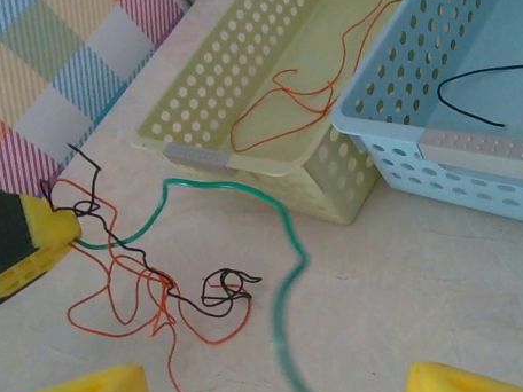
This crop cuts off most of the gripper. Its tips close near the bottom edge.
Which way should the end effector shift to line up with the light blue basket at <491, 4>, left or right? right
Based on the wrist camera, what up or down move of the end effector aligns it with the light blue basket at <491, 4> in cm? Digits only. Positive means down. -6.8
